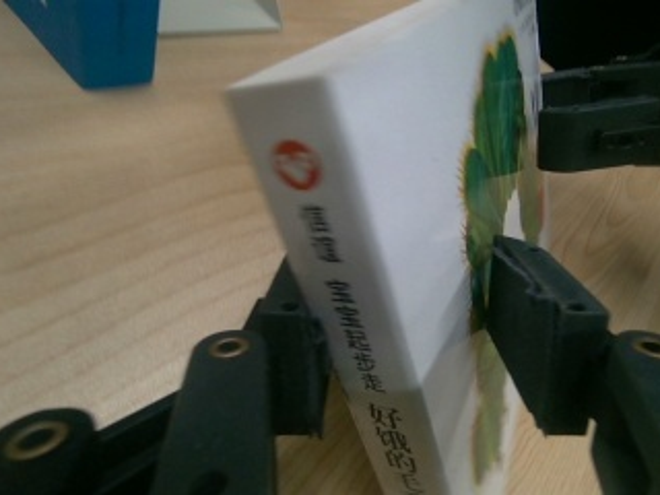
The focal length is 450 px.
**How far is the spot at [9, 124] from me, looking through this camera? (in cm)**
about 15.8 cm

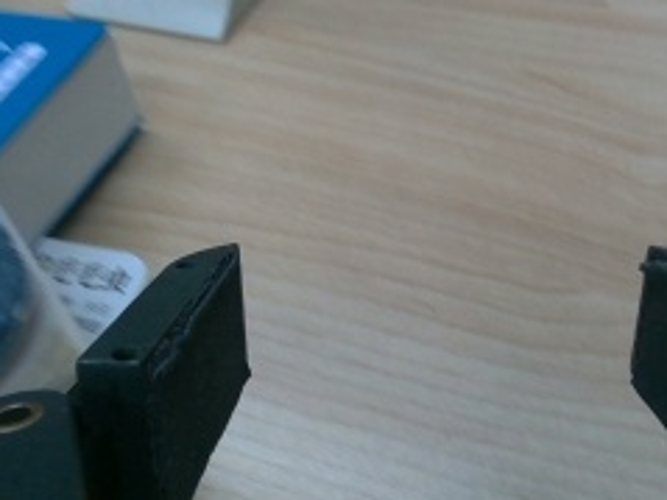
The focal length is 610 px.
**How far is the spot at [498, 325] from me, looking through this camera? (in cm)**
about 16.5 cm

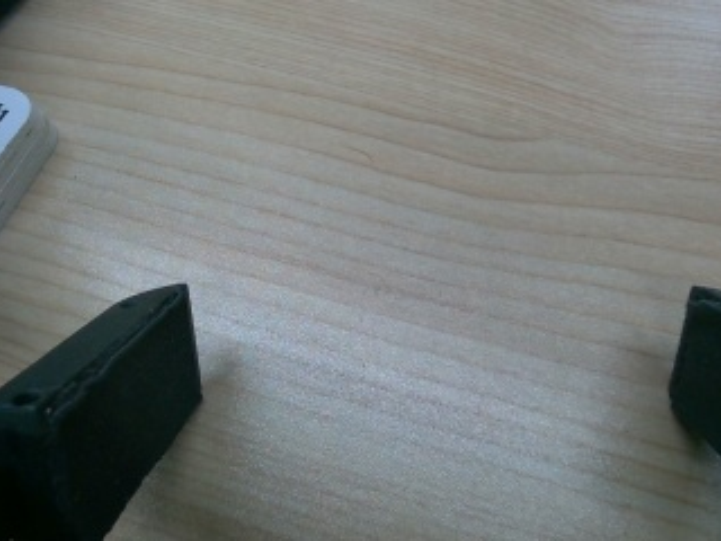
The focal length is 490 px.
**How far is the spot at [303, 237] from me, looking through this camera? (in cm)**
about 11.2 cm

